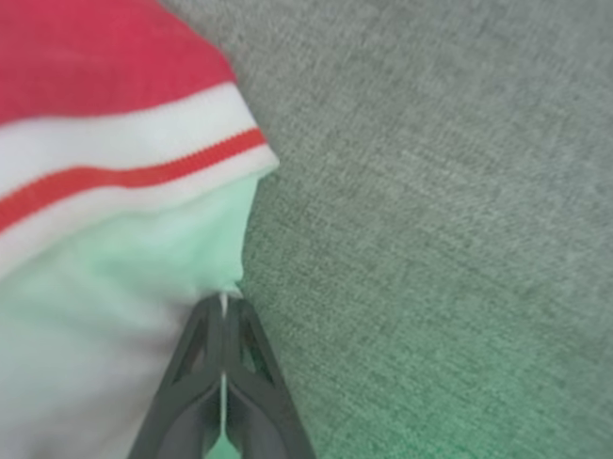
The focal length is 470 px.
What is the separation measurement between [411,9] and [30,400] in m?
0.101

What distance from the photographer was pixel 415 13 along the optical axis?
0.094m

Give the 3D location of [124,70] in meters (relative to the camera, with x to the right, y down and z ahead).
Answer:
(-0.032, -0.029, 0.079)

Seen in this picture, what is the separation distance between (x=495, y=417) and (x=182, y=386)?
0.058 metres

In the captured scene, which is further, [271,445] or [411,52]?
[411,52]

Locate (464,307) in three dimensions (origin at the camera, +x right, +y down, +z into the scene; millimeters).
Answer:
(28, 14, 91)

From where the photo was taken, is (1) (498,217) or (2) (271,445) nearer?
(2) (271,445)

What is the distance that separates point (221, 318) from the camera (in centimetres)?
8.3

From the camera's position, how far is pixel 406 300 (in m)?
0.089

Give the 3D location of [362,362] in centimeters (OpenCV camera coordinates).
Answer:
(1.0, 2.4, 8.7)

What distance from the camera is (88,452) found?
0.078 metres

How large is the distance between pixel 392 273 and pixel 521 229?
1.02 inches

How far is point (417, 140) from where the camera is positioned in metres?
0.092

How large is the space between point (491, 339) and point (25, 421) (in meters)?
0.084

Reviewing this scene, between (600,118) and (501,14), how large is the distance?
0.091 ft

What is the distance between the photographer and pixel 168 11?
0.083 m

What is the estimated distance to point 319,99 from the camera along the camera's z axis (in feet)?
0.291

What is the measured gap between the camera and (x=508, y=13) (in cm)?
9.9

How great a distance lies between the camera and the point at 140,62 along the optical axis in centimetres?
8.0

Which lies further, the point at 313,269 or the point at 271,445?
the point at 313,269

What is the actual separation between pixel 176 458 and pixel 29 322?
3.4 centimetres
